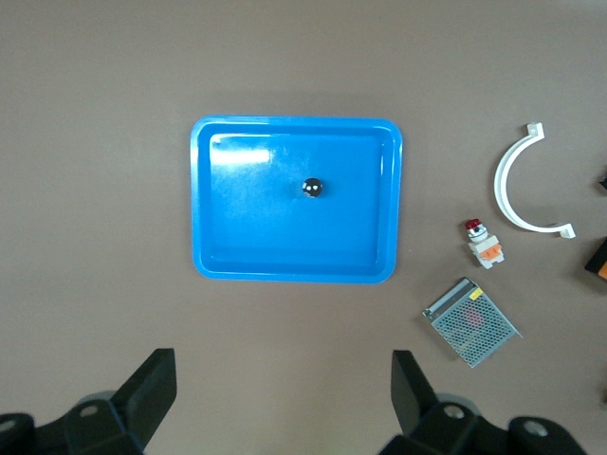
Need the closer of the spot at pixel (313, 417) and the spot at pixel (367, 36) to the camera.
Answer:
The spot at pixel (367, 36)
Give me the range from the camera to the spot at pixel (445, 41). Round it.
Answer:
58 cm
Report the point-to-point distance between the spot at pixel (369, 172) and the spot at pixel (313, 417). Round it.
Answer:
46 cm
Estimate the distance that separates the spot at pixel (264, 305) and the spot at pixel (233, 31). Round it.
Answer:
45 cm
camera to the spot at pixel (264, 305) distance pls
Round it.
Answer:
65 cm
Does the gap between the lens and the spot at pixel (369, 172) exceed 100 cm? Write 1 for yes and 0 for no.
Answer:
0
Guess how far the spot at pixel (192, 128) is from the lens. Round it.
Answer:
60 cm
